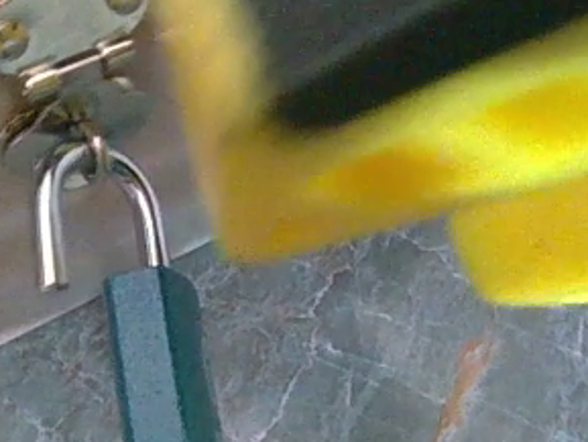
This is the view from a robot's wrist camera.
Seen from the camera, of the point at (479, 406) and the point at (440, 102) the further one is the point at (479, 406).
From the viewpoint of this photo, the point at (243, 371) is 15 centimetres away.
The point at (418, 404) has a depth from the camera of 16 centimetres.
From the look of it, the point at (475, 335) is 17 centimetres from the camera.
The scene depth at the point at (198, 284) is 16 centimetres.
The point at (448, 333) appears at a camera distance of 17 centimetres.
